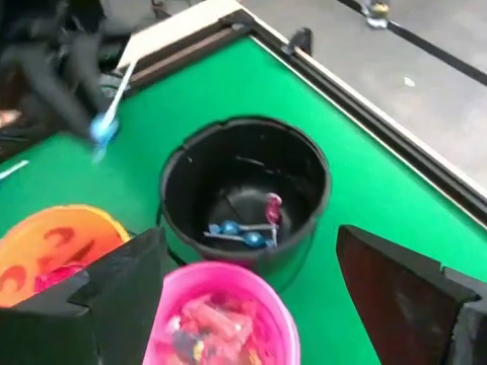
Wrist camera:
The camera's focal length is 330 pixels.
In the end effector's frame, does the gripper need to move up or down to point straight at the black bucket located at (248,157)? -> In the gripper's own frame, pointing straight at the black bucket located at (248,157) requires the gripper to move down.
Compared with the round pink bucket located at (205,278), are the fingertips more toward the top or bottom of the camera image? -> The fingertips are closer to the top edge than the round pink bucket located at (205,278).
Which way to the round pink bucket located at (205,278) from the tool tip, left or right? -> Left, as far as I can tell.
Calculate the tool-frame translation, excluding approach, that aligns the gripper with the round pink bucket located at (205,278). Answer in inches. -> The in-plane displacement from the gripper axis to the round pink bucket located at (205,278) amounts to 1.2 inches left and 5.8 inches down.
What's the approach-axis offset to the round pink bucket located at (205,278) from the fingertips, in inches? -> Around 7.0 inches forward.
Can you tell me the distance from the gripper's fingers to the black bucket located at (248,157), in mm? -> The fingertips are 337 millimetres from the black bucket located at (248,157).
